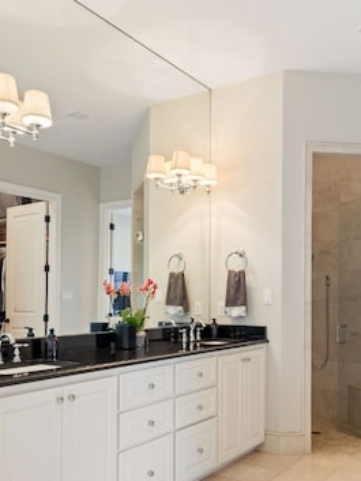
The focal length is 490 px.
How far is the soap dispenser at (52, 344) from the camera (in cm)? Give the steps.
Endpoints: (52, 328), (51, 361)
True size ~ 18.6 cm
Apparent size = sqrt((52 - 51)**2 + (361 - 328)**2) = 33 px
Distance from the camera = focal length * true size / apparent size = 490 * 18.6 / 33 = 276.2 cm
